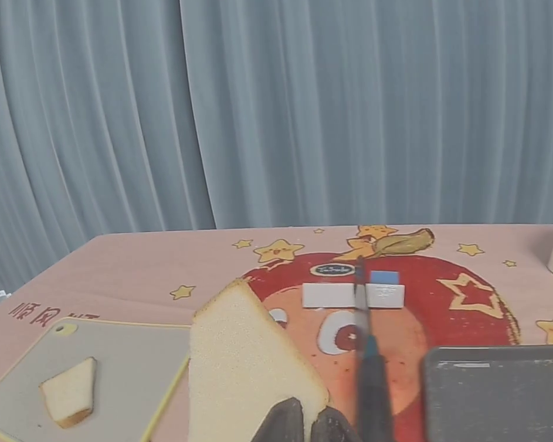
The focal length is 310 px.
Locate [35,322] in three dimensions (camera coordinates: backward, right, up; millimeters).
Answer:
(-407, -391, -151)

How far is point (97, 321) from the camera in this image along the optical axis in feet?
1.250

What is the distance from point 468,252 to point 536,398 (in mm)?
267

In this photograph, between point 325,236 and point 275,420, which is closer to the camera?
point 275,420

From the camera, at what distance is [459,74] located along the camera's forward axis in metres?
0.789

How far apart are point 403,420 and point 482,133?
0.959 m

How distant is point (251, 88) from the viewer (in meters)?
0.979

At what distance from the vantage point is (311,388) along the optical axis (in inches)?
3.18

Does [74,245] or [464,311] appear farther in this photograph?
[74,245]

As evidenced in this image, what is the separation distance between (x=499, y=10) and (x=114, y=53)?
4.397ft

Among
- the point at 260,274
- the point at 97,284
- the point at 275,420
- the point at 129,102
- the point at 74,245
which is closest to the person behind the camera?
the point at 275,420

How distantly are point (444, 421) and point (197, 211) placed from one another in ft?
3.735

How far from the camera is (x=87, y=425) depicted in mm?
222

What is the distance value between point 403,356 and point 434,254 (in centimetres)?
21.8

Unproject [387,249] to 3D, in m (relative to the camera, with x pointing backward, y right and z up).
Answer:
(-0.453, 0.173, -0.043)

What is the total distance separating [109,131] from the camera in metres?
1.233

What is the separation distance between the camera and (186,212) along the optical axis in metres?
1.241

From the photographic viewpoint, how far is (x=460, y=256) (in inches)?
15.68

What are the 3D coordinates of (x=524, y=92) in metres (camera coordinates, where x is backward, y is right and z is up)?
(-0.746, 0.766, 0.430)

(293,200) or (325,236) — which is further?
(293,200)

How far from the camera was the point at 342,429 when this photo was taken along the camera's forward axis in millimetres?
66

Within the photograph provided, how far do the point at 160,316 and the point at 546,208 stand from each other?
1207 millimetres

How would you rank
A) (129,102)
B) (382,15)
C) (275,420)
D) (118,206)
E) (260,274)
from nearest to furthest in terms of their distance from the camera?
(275,420)
(260,274)
(382,15)
(129,102)
(118,206)
